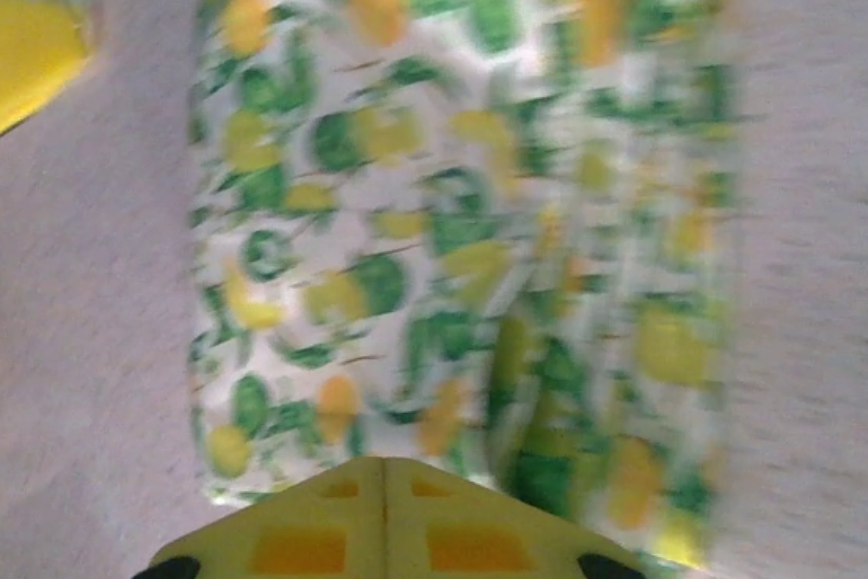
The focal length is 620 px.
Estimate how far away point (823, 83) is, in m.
0.144
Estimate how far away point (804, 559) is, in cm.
15.3
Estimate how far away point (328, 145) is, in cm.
20.1
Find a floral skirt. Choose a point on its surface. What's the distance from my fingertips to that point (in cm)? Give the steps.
Where the fingertips would meet: pixel (386, 490), depth: about 9.3 cm
Floral skirt: pixel (471, 193), depth: about 18.1 cm
Forward = object depth - fingertip depth = 18.1 - 9.3 = 8.8 cm
Right of the fingertips: about 2.6 cm
Down from the fingertips: about -5.5 cm
Total distance = sqrt(forward^2 + right^2 + down^2) = sqrt(8.8^2 + 2.6^2 + (-5.5)^2) = 10.7 cm
